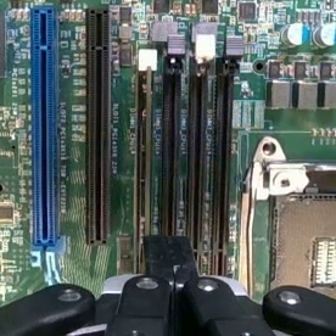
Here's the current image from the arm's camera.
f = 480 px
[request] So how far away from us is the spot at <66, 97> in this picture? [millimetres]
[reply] I'd estimate 185 millimetres.
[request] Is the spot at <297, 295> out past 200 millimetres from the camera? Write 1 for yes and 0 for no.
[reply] 0
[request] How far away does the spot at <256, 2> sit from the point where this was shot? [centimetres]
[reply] Around 18.5 centimetres.
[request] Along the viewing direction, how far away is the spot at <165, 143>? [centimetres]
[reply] 18.8 centimetres from the camera.
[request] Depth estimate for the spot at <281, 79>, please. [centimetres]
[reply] Close to 19.2 centimetres.
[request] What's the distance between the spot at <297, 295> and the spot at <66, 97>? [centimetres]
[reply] About 11.4 centimetres, straight-line.
